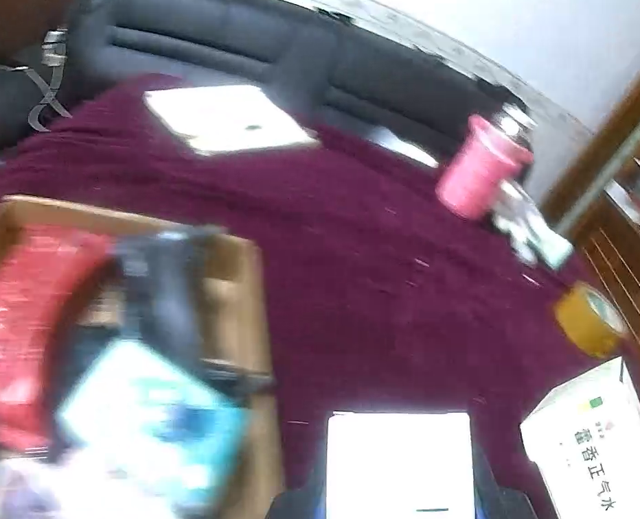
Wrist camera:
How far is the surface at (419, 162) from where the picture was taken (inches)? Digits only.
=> 27.7
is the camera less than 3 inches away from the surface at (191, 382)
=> no
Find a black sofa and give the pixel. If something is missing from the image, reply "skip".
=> (265, 55)
